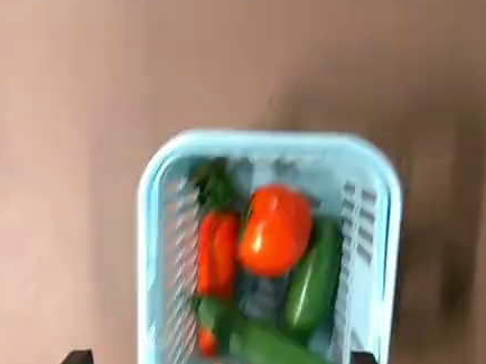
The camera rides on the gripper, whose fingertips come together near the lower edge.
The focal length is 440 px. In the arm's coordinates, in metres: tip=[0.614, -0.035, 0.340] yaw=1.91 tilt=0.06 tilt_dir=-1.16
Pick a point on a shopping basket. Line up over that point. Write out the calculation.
Shopping basket: pixel (155, 301)
Spot straight below the gripper: (257, 228)
Offset right in the image ≈ -0.081 m
Offset up in the image ≈ -0.049 m
Image right, in the arm's axes = (cos(yaw), sin(yaw)) = (cos(1.91), sin(1.91)) = (-0.333, 0.943)
Image up, in the arm's axes = (-sin(yaw), cos(yaw)) = (-0.943, -0.333)
Move = offset right * image right + offset up * image up = -0.081 * (-0.333, 0.943) + (-0.049) * (-0.943, -0.333) = (0.073, -0.060) m
New position = tip + move = (0.614, -0.035) + (0.073, -0.060) = (0.687, -0.095) m
Length of the move = sqrt(0.073^2 + (-0.060)^2) = 0.094 m
Already lined up (within 0.02 m)? 0.094 >= 0.02, so no
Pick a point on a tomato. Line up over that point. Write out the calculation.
Tomato: pixel (277, 230)
Spot straight below the gripper: (257, 228)
Offset right in the image ≈ 0.019 m
Offset up in the image ≈ -0.001 m
Image right, in the arm's axes = (cos(yaw), sin(yaw)) = (cos(1.91), sin(1.91)) = (-0.333, 0.943)
Image up, in the arm's axes = (-sin(yaw), cos(yaw)) = (-0.943, -0.333)
Move = offset right * image right + offset up * image up = 0.019 * (-0.333, 0.943) + (-0.001) * (-0.943, -0.333) = (-0.005, 0.018) m
New position = tip + move = (0.614, -0.035) + (-0.005, 0.018) = (0.609, -0.017) m
Length of the move = sqrt((-0.005)^2 + 0.018^2) = 0.019 m
Already lined up (within 0.02 m)? 0.019 < 0.02, so yes
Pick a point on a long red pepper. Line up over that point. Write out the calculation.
Long red pepper: pixel (215, 252)
Spot straight below the gripper: (257, 228)
Offset right in the image ≈ -0.045 m
Offset up in the image ≈ -0.032 m
Image right, in the arm's axes = (cos(yaw), sin(yaw)) = (cos(1.91), sin(1.91)) = (-0.333, 0.943)
Image up, in the arm's axes = (-sin(yaw), cos(yaw)) = (-0.943, -0.333)
Move = offset right * image right + offset up * image up = -0.045 * (-0.333, 0.943) + (-0.032) * (-0.943, -0.333) = (0.045, -0.032) m
New position = tip + move = (0.614, -0.035) + (0.045, -0.032) = (0.659, -0.067) m
Length of the move = sqrt(0.045^2 + (-0.032)^2) = 0.055 m
Already lined up (within 0.02 m)? 0.055 >= 0.02, so no
